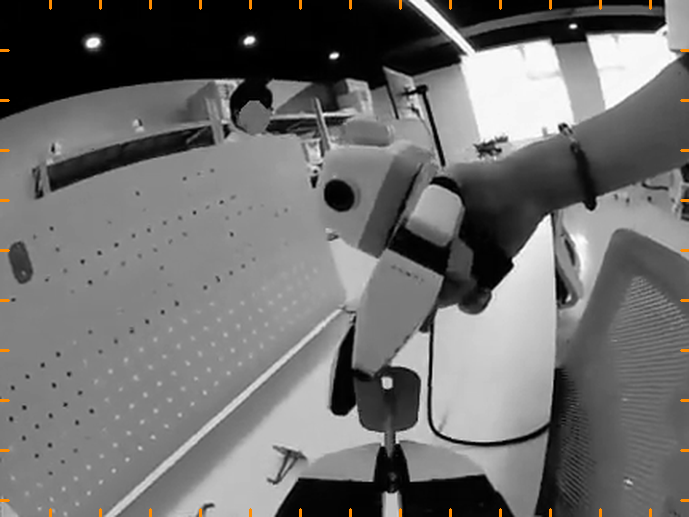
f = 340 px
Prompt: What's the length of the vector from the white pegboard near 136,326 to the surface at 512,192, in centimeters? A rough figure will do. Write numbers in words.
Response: Forty-three centimetres.

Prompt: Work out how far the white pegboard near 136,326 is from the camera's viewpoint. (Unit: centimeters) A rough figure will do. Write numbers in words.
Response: Thirty-six centimetres.

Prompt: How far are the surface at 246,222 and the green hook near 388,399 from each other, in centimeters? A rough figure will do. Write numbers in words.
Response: Forty-five centimetres.

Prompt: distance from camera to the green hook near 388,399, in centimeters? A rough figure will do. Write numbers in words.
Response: Twelve centimetres.

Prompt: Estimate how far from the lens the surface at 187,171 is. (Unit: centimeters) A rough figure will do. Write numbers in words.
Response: Forty-four centimetres.

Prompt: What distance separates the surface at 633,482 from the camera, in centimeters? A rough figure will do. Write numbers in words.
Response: Twelve centimetres.

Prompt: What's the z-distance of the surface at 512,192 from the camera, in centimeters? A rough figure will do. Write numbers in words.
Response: Twenty-one centimetres.

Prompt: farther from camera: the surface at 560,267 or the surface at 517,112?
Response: The surface at 517,112.

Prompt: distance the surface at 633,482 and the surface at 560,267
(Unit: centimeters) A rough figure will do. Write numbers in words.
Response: Ninety centimetres.

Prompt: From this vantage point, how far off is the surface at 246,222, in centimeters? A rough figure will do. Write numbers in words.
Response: Fifty-two centimetres.

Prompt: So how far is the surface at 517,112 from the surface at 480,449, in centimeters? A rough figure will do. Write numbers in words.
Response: Five hundred eighty-five centimetres.

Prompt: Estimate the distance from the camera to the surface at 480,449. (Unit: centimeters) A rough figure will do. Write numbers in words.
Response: Twenty-six centimetres.

